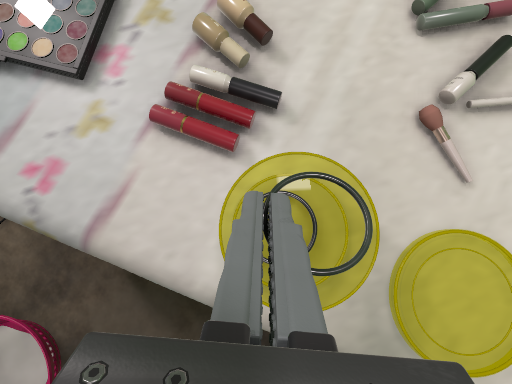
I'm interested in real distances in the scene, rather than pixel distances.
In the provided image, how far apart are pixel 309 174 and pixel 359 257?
0.197ft

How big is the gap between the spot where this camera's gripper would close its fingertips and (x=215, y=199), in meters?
0.101

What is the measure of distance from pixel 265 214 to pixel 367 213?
0.063m

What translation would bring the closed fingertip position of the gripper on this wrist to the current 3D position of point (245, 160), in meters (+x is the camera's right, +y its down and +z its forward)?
(-0.016, -0.038, 0.097)

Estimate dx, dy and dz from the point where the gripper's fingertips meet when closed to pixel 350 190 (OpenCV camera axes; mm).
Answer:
(55, -9, 8)

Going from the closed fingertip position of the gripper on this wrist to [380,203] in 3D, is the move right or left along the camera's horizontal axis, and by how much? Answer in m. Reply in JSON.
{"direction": "right", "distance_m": 0.111}

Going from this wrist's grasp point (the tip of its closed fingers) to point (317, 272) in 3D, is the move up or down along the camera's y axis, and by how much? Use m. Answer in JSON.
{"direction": "down", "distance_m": 0.037}

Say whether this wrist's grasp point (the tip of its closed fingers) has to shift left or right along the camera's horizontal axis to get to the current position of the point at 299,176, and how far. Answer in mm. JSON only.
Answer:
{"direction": "right", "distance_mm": 23}

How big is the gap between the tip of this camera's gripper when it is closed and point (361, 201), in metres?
0.061

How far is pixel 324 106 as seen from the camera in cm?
27.5

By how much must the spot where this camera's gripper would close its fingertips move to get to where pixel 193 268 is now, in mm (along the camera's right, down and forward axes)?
(-63, 62, 81)

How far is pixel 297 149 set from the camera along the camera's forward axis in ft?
0.876

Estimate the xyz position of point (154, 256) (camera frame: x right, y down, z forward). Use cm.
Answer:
(-9.3, 5.9, 25.1)

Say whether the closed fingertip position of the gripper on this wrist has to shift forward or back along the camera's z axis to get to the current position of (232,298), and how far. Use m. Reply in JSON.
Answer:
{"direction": "back", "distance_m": 0.085}

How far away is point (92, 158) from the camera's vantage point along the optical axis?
265 mm

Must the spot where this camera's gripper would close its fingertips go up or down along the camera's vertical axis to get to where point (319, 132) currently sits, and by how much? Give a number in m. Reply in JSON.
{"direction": "up", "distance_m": 0.066}

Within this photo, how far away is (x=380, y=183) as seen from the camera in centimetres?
26.0

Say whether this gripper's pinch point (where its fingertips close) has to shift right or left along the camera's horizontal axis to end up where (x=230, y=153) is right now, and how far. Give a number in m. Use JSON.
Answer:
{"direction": "left", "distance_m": 0.031}

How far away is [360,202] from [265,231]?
63mm

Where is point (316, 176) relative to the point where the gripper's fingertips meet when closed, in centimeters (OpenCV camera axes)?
(3.4, -1.8, 1.3)
